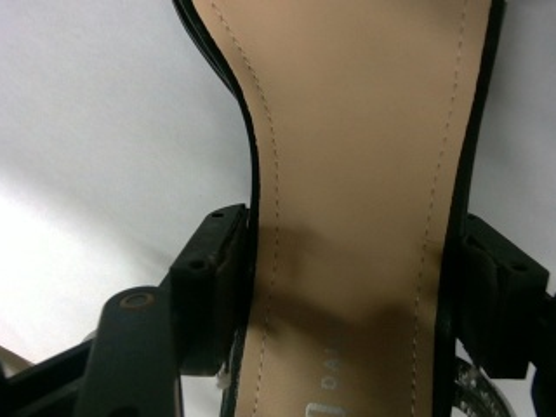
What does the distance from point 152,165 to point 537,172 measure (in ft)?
0.391

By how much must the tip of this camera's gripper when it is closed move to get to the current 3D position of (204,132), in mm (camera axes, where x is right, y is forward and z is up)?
(-40, 9, 30)

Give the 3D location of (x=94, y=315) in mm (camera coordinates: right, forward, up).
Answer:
(-70, 150, -41)

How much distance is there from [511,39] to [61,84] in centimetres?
13.5

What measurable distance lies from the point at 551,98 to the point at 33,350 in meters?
0.206

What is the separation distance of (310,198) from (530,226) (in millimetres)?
78

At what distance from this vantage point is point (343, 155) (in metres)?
0.074

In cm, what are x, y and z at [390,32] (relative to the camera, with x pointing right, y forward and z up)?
(2.2, 7.2, 3.4)

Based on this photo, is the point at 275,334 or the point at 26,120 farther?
the point at 26,120

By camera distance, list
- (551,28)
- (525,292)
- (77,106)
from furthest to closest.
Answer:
(77,106), (551,28), (525,292)

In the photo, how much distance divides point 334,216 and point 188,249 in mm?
29

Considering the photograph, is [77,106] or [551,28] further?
[77,106]

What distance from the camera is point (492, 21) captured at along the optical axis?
0.225ft

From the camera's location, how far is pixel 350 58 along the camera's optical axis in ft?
0.241

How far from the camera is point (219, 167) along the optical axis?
0.123 m

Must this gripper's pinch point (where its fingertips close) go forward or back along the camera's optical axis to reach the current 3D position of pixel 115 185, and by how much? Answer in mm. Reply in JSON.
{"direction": "forward", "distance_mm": 21}

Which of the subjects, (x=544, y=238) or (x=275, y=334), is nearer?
(x=275, y=334)

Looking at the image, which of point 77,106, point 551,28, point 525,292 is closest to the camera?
point 525,292

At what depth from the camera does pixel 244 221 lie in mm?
87

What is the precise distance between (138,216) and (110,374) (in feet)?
0.292

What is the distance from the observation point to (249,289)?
0.264 feet

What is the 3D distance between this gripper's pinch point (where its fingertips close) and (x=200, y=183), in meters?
0.047

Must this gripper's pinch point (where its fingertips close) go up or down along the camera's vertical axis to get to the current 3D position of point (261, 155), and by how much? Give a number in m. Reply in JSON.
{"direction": "up", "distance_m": 0.017}

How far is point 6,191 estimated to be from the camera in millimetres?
142

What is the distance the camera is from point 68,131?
0.130 meters

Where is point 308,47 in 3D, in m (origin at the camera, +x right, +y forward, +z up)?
(0.006, 0.075, 0.032)

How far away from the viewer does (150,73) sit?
119 mm
